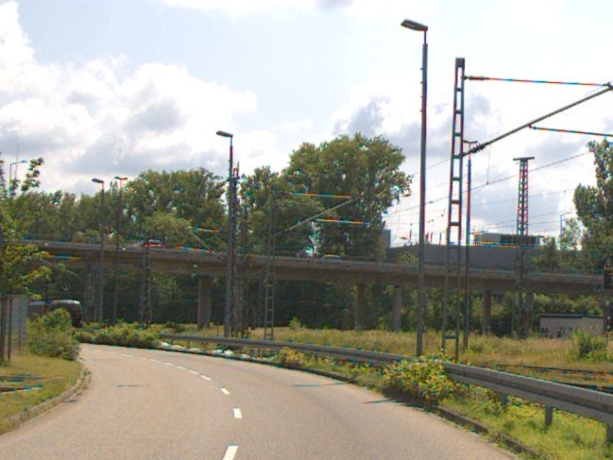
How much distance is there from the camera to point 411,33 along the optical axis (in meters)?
46.4

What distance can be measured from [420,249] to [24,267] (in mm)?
11814

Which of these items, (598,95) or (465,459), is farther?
(598,95)

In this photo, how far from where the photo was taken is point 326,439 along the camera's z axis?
21325mm

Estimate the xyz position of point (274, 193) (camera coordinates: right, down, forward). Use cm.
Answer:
(-135, -153, 6721)

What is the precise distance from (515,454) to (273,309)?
48.5 meters

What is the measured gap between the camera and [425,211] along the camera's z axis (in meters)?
45.9

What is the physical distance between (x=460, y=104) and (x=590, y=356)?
37.2 meters

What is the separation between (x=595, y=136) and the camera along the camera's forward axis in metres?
36.2

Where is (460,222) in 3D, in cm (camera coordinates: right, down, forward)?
(360, -17, 3558)

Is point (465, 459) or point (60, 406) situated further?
point (60, 406)

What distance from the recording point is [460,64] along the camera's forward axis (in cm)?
3576

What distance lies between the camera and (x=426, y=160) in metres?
46.1

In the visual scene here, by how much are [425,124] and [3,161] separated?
12.5 m

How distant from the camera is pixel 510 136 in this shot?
35.8 meters

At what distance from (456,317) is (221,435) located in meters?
14.0

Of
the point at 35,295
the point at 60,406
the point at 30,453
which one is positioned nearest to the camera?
the point at 30,453

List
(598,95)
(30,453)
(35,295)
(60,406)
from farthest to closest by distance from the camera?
(35,295) > (598,95) > (60,406) > (30,453)

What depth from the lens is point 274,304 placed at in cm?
6693

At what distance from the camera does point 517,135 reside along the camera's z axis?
35888 millimetres

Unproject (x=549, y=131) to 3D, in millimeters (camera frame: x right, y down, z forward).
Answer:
(5750, -2238, 36037)

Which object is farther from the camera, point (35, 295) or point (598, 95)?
point (35, 295)

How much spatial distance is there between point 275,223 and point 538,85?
32.0 meters
